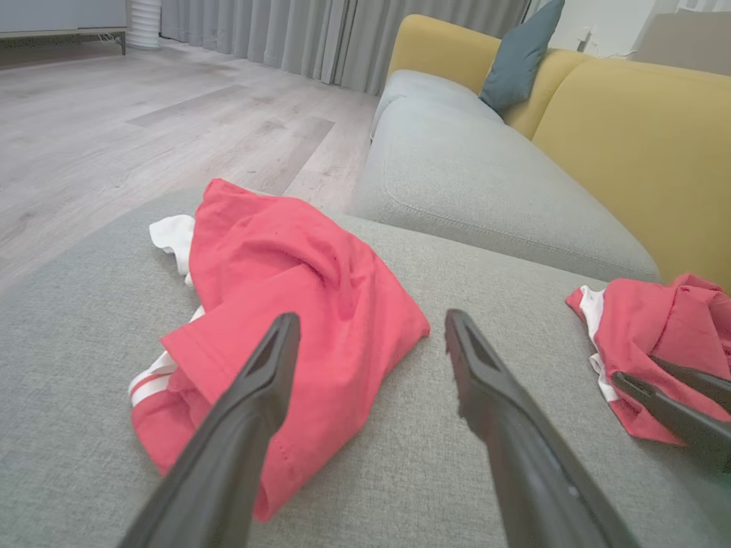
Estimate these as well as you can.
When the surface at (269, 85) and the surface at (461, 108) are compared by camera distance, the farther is the surface at (269, 85).
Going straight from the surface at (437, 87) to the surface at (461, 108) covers 0.47 m.
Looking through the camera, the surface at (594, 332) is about 0.30 m away.
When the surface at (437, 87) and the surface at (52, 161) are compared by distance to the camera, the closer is the surface at (52, 161).
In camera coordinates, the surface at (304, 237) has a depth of 0.25 m.
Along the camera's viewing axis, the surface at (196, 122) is 1.68 m out.
